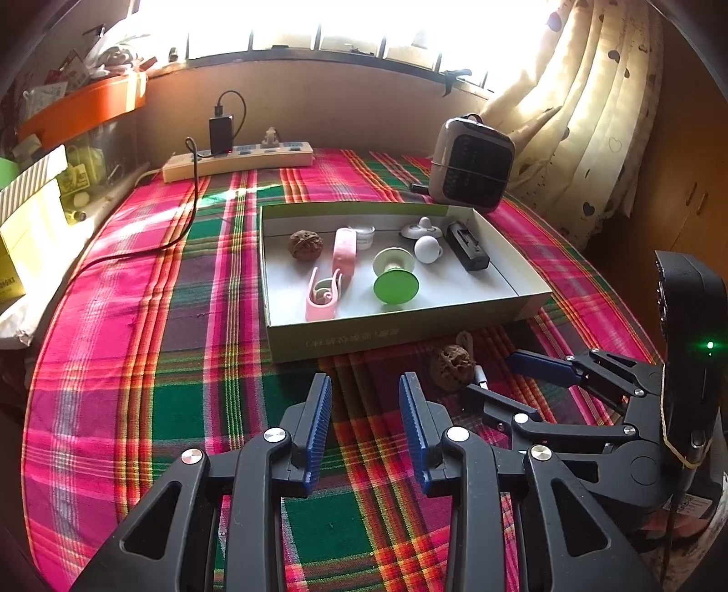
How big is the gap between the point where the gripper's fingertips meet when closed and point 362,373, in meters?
0.044

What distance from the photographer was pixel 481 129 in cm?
29.1

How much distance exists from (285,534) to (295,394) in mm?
83

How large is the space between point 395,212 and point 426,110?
1.453 feet

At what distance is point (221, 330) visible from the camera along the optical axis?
0.177 meters

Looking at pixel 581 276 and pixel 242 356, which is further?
pixel 581 276

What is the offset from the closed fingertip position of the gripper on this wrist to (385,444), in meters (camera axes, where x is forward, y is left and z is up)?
(0.014, -0.012, -0.041)

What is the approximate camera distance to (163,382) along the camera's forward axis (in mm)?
141

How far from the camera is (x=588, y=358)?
14.7cm

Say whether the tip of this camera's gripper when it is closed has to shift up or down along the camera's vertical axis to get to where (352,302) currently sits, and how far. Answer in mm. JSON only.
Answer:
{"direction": "up", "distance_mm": 40}

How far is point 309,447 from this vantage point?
7.5 centimetres

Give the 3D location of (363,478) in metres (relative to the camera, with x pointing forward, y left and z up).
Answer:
(0.130, 0.000, -0.089)

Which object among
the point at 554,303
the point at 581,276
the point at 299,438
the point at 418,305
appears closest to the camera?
the point at 299,438

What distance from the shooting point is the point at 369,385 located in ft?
0.556

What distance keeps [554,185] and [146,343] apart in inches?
37.23

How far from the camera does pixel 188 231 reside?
0.245m

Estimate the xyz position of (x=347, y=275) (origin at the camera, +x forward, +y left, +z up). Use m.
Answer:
(0.220, 0.013, 0.027)

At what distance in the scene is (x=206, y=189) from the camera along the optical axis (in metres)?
0.321

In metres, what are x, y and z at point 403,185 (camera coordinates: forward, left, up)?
(0.411, -0.063, 0.197)

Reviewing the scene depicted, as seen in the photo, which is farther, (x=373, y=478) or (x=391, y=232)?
(x=391, y=232)

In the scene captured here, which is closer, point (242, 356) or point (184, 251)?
point (242, 356)

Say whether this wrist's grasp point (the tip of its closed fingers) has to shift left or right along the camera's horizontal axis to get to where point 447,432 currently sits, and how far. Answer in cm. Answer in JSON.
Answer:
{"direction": "right", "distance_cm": 2.6}

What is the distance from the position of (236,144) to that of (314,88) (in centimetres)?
20.0

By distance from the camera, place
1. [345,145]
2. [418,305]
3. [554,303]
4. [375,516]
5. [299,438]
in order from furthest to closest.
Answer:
1. [345,145]
2. [554,303]
3. [418,305]
4. [375,516]
5. [299,438]

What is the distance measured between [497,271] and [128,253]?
39.6 cm

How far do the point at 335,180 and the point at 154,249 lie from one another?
26.3 cm

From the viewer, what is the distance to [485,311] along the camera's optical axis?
19.4 cm
